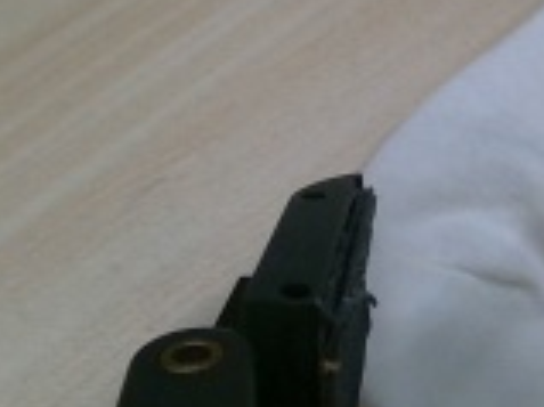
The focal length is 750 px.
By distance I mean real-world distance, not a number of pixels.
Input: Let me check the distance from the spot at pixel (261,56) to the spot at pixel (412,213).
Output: It comes to 2.0 inches.
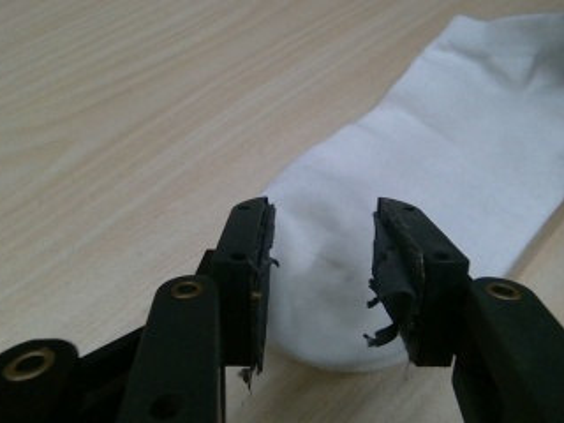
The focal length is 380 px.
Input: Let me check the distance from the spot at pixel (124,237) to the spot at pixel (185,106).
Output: It comes to 2.7 inches.
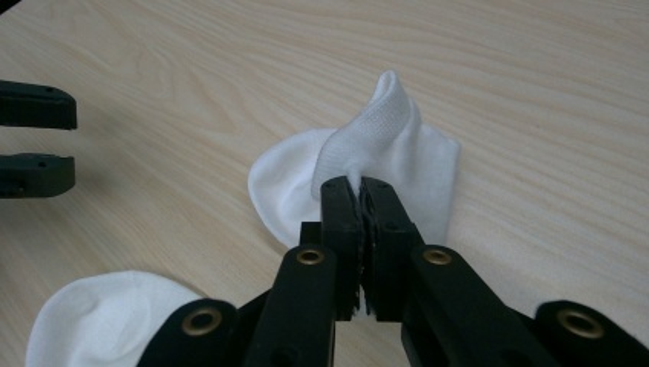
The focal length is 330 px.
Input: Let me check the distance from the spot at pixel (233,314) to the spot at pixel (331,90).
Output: It comes to 7.0 inches.
